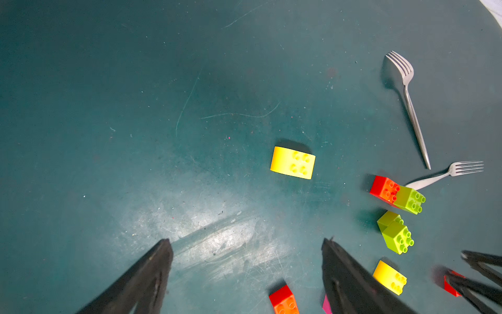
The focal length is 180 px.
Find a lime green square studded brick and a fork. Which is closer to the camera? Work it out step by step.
Lime green square studded brick: pixel (410, 200), depth ≈ 27.4 cm
Fork: pixel (455, 167), depth ≈ 36.3 cm
Compare the depths: 27.4 < 36.3
Closer: lime green square studded brick
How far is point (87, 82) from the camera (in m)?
0.180
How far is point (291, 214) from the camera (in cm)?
25.9
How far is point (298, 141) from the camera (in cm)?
25.5
